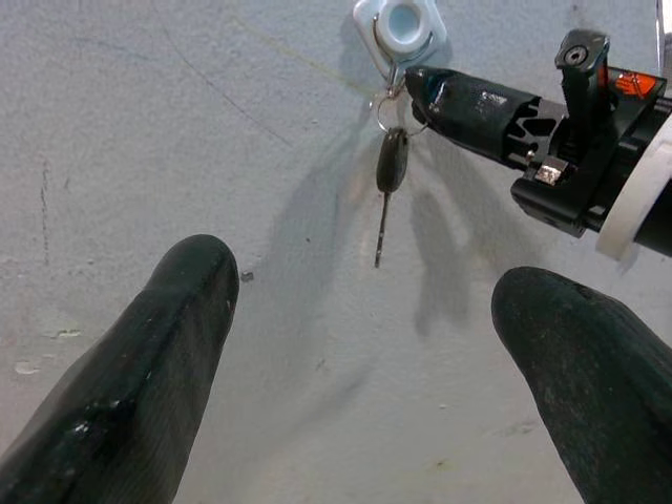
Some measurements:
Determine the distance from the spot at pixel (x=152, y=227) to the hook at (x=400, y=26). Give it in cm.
About 17.5cm
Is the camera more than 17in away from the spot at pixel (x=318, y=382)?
No
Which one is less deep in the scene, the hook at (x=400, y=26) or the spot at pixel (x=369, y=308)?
The hook at (x=400, y=26)
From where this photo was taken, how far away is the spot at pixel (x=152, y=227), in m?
About 0.243m
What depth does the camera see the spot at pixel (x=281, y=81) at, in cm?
About 23.0cm
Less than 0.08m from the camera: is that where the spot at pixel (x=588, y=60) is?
No
